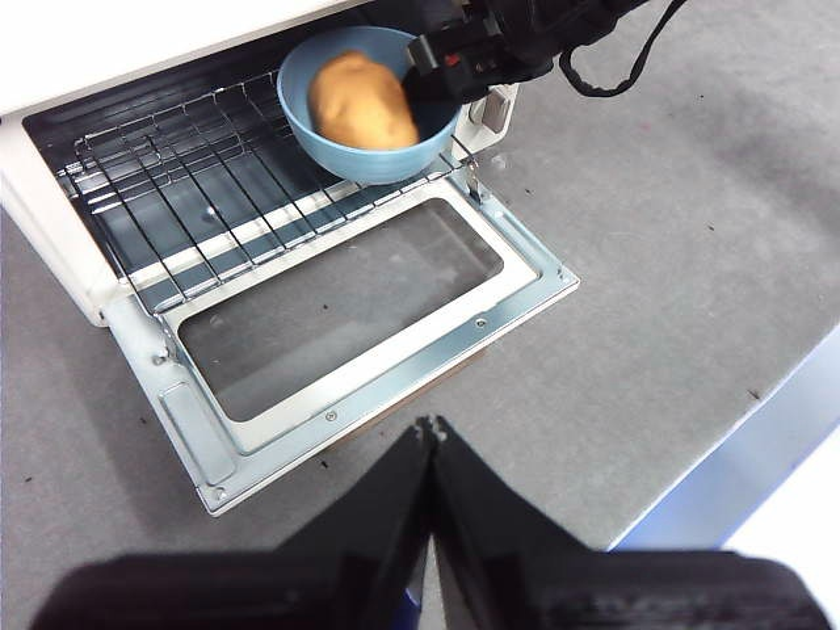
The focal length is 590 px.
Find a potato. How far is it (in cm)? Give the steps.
Position in the image: (361, 100)
Endpoints: (341, 54), (373, 150)
Apparent size = sqrt((373 - 341)^2 + (150 - 54)^2) = 101 px
Real size: about 7.0 cm
Distance = focal length * real size / apparent size = 590 * 7.0 / 101 = 40.9 cm
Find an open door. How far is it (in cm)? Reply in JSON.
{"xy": [348, 322], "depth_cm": 45.2}
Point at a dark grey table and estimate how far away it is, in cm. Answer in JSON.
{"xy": [656, 263], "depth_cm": 50.6}
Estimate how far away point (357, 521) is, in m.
0.085
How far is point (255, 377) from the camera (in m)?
0.422
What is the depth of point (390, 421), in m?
0.415
